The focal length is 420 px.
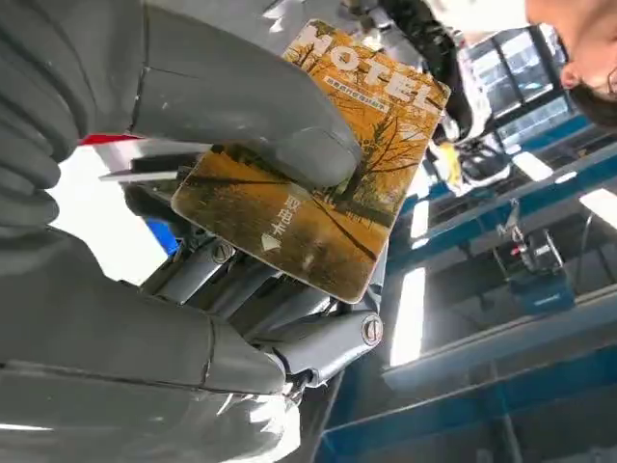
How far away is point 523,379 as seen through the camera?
205.8 centimetres

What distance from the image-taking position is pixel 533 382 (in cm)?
203.9

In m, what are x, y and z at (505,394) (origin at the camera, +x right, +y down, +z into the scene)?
(1.032, 0.853, 2.086)

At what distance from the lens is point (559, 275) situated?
2.088 m

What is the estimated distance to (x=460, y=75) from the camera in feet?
6.123

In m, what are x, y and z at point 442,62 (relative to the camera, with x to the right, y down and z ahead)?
(0.624, -0.786, 1.884)

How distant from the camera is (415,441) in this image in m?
2.212

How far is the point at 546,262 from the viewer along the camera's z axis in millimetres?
2109

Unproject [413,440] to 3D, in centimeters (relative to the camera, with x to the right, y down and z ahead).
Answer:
(57.1, 114.0, 221.6)

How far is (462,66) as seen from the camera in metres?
1.869

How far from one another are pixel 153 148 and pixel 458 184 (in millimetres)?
1421

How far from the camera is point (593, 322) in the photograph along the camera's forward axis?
7.119 ft

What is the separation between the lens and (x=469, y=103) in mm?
1874
